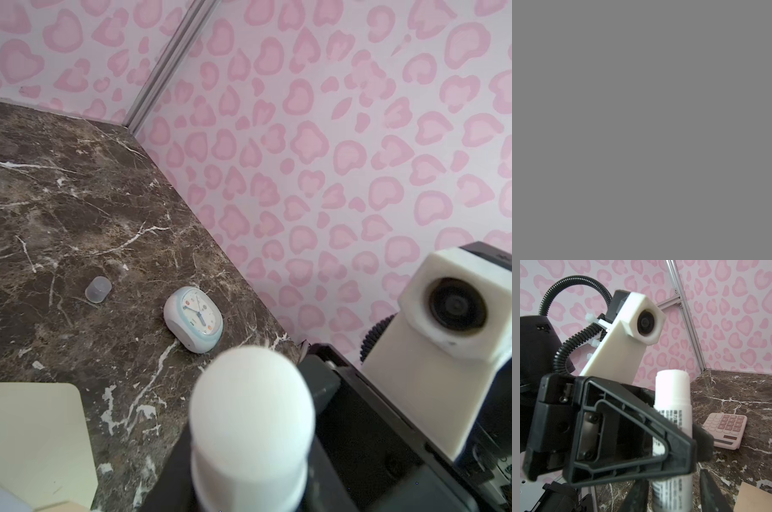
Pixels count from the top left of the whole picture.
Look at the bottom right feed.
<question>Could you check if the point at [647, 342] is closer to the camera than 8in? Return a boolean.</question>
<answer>true</answer>
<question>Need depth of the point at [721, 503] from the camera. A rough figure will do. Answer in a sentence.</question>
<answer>Relative to the camera, the point at [721, 503] sits at a depth of 2in.</answer>
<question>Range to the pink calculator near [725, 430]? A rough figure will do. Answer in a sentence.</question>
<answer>The scene depth at the pink calculator near [725, 430] is 14in.</answer>
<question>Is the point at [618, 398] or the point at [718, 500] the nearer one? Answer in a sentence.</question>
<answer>Of the point at [618, 398] and the point at [718, 500], the shallower in depth is the point at [718, 500].</answer>
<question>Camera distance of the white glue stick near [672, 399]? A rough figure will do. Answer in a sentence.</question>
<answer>From where the picture was taken, the white glue stick near [672, 399] is about 3in away.</answer>
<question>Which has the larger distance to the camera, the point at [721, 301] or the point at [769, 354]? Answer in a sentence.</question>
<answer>Between the point at [769, 354] and the point at [721, 301], the one that lies farther from the camera is the point at [721, 301].</answer>
